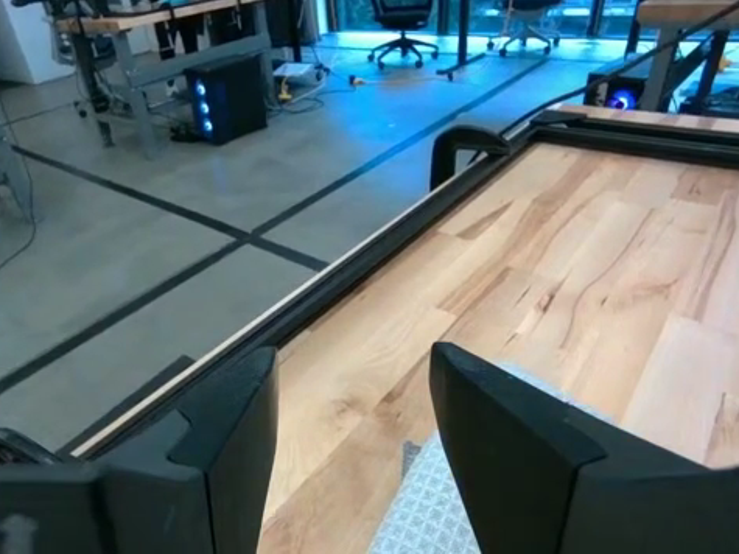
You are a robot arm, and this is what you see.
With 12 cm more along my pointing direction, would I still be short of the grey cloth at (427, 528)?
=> no
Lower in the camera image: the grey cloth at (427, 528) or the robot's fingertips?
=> the grey cloth at (427, 528)
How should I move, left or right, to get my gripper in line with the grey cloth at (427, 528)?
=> right
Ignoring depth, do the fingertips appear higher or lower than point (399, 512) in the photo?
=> higher
